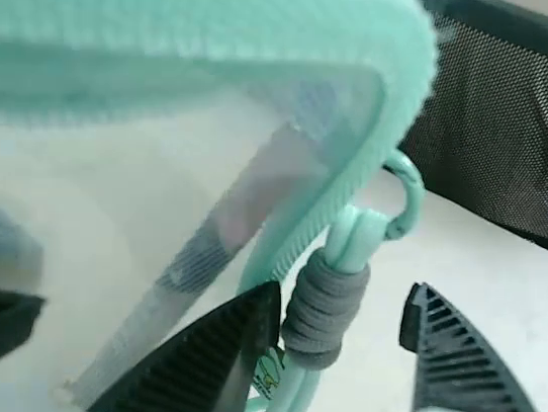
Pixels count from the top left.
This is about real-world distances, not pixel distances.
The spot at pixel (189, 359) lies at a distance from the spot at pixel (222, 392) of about 1.0 centimeters.
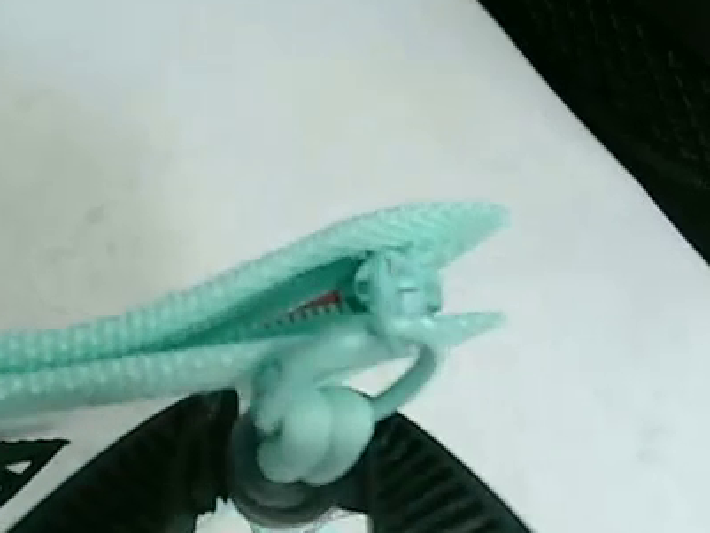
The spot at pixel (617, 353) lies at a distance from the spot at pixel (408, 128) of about 15.3 centimeters.
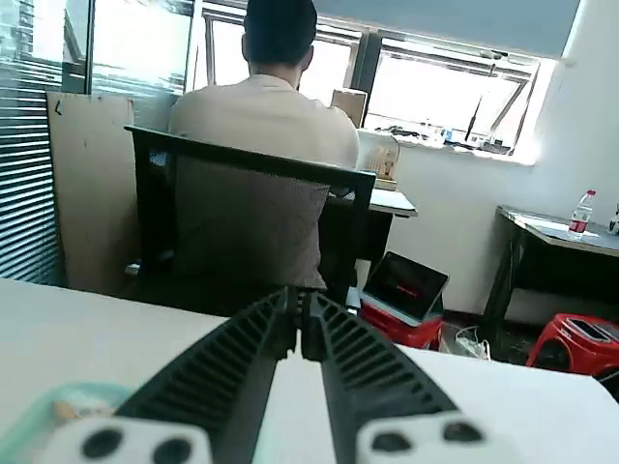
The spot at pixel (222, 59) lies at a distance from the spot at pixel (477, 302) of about 182.4 centimeters.
